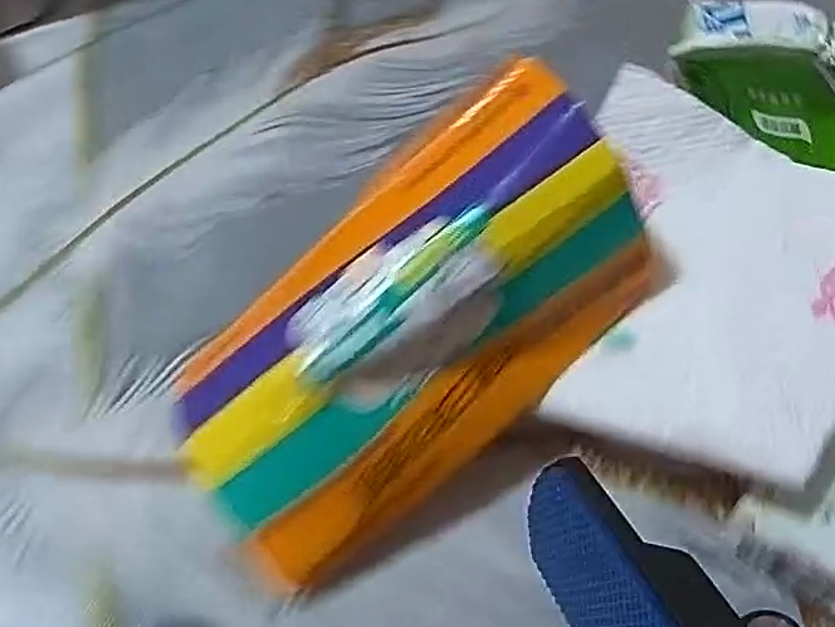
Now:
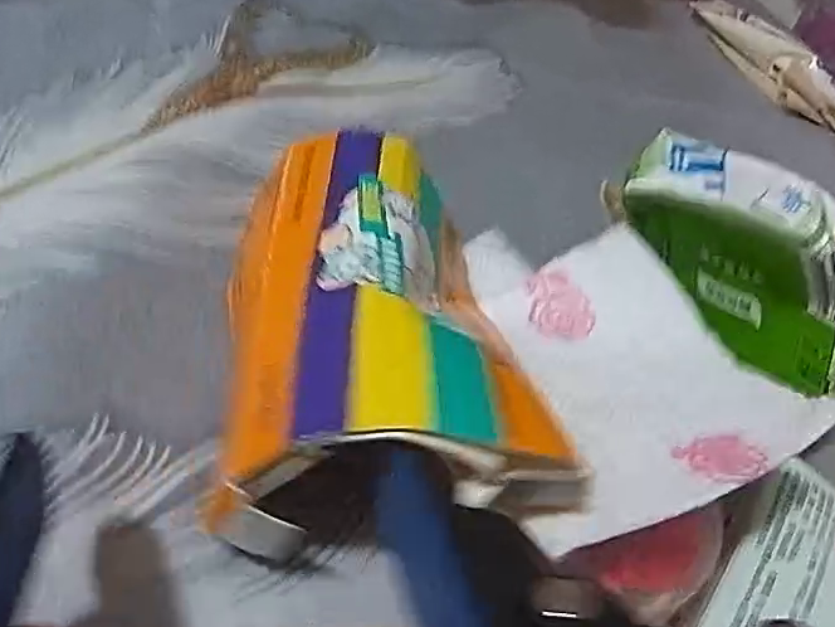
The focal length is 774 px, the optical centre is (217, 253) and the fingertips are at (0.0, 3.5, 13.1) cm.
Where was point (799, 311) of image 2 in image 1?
out of view
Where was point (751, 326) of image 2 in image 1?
[805, 144]
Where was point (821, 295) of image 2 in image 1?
out of view
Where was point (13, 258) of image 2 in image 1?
[192, 211]
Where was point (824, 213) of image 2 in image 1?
out of view
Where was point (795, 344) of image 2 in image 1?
out of view
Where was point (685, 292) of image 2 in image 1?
[745, 130]
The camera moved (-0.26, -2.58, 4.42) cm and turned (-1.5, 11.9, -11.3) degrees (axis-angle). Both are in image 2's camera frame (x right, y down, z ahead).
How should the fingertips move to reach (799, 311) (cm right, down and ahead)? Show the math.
Match in image 1: out of view, so can't triangulate
Depth by eye ≈ 15.5 cm
Right of the camera ≈ 14.7 cm
Down from the camera ≈ 1.5 cm
From the fingertips = (right, down, depth) - fingertips = (14.7, 1.5, 15.5) - (0.0, 3.5, 13.1) = (14.7, -2.0, 2.4) cm
Between the fingers? no
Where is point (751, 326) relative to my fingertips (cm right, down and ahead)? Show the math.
Match in image 1: (805, 144)
Lens distortion: too large to triangulate
Depth by eye ≈ 17.0 cm
Right of the camera ≈ 14.2 cm
Down from the camera ≈ 1.9 cm
From the fingertips = (right, down, depth) - fingertips = (14.2, 1.9, 17.0) - (0.0, 3.5, 13.1) = (14.2, -1.6, 3.9) cm
Between the fingers? no
